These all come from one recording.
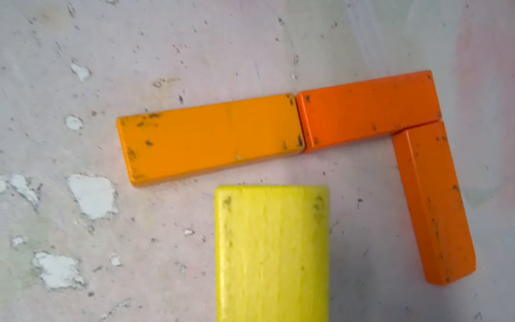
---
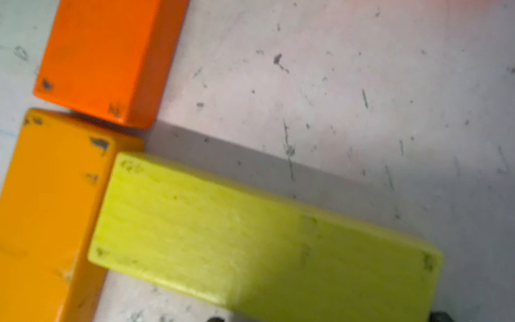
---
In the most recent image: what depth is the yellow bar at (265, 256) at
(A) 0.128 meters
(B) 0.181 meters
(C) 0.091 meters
C

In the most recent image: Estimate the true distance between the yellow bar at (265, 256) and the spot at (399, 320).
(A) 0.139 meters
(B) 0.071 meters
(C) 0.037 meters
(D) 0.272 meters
C

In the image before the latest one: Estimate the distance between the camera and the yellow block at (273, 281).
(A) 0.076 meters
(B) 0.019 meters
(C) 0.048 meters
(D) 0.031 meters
A

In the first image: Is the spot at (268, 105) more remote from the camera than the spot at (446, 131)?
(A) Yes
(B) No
B

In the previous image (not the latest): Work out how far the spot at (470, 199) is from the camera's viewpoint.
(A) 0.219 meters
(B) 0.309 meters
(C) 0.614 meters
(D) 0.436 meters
A

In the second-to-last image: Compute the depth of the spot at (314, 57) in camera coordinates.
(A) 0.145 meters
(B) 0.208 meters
B

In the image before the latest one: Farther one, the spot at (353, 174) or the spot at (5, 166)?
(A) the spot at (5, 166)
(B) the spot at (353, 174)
B

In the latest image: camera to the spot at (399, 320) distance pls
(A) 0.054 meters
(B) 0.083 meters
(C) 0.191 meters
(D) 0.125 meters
B

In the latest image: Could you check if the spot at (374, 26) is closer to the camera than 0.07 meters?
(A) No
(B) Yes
A

